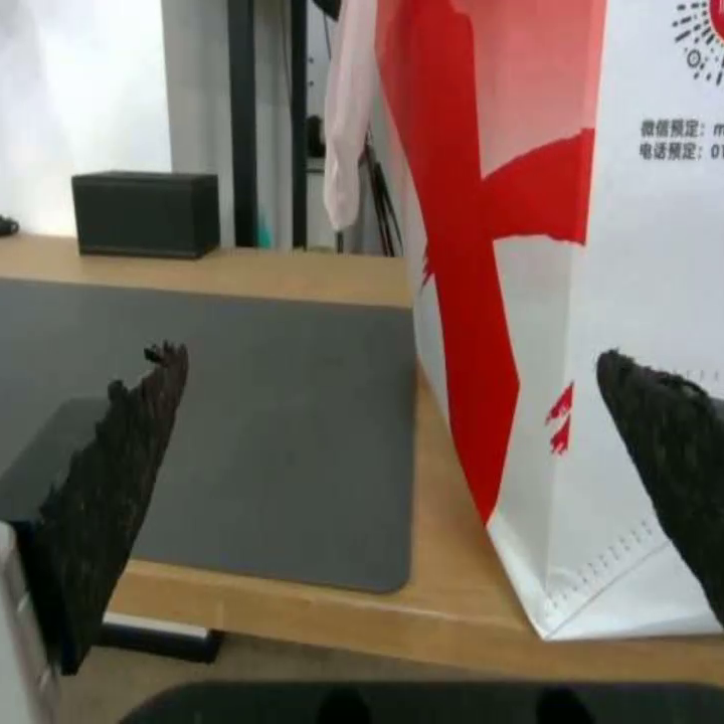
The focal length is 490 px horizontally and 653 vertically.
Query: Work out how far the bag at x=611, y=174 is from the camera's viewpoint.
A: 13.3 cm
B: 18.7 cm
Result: B
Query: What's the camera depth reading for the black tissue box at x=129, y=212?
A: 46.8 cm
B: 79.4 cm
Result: B
